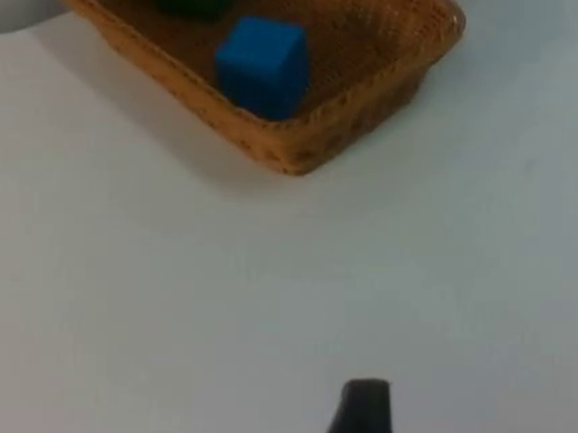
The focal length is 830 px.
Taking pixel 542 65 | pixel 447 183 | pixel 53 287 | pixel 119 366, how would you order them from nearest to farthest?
pixel 119 366 < pixel 53 287 < pixel 447 183 < pixel 542 65

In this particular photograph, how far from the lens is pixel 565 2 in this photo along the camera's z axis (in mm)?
701

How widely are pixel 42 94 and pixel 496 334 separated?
0.389 m

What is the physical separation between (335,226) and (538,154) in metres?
0.159

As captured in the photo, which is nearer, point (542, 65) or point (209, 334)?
point (209, 334)

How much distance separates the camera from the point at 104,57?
681mm

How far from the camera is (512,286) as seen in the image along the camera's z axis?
1.660 feet

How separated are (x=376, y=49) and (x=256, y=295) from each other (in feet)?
0.789

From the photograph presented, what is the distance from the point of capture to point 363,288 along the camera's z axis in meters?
0.511

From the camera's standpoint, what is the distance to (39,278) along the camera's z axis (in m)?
0.533

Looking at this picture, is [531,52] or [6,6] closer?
[531,52]

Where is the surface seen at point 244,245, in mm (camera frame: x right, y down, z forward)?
(-29, 19, 541)

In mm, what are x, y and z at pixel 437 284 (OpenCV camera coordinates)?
(92, 43, 510)

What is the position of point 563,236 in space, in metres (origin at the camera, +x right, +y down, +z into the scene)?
(0.179, 0.013, 0.530)

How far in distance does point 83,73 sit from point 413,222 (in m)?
0.296

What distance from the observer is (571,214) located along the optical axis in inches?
21.35

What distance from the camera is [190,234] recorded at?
55.0 cm

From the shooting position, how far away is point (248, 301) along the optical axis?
1.678 feet

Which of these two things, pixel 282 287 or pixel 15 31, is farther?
pixel 15 31

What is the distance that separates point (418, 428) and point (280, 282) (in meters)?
0.128

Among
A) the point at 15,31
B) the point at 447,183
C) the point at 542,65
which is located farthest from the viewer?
the point at 15,31

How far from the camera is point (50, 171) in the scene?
23.51 inches

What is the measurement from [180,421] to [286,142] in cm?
17.6
